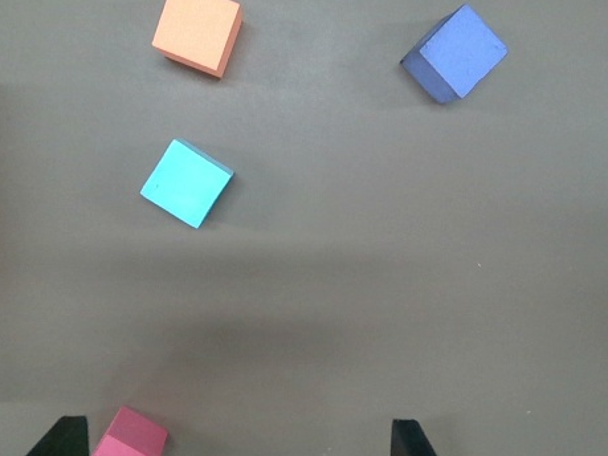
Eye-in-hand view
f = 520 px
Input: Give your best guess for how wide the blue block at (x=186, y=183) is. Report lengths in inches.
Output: About 2.5 in
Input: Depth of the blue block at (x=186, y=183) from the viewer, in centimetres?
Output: About 46.5 cm
